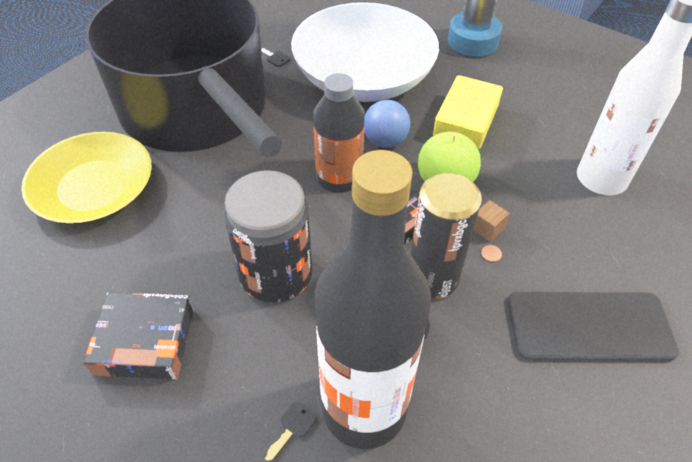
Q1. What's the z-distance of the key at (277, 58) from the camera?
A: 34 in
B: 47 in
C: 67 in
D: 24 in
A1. A: 34 in

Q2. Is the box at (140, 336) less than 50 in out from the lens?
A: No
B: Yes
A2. B: Yes

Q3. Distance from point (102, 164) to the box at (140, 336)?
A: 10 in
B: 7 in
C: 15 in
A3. A: 10 in

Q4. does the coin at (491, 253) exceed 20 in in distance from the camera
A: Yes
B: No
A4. A: Yes

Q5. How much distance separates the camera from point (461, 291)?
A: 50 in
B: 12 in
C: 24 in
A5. C: 24 in

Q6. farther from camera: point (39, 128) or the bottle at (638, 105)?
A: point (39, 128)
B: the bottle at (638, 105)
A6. A: point (39, 128)

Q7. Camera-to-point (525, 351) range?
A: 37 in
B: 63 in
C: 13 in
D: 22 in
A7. D: 22 in

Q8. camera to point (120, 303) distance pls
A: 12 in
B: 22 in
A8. B: 22 in

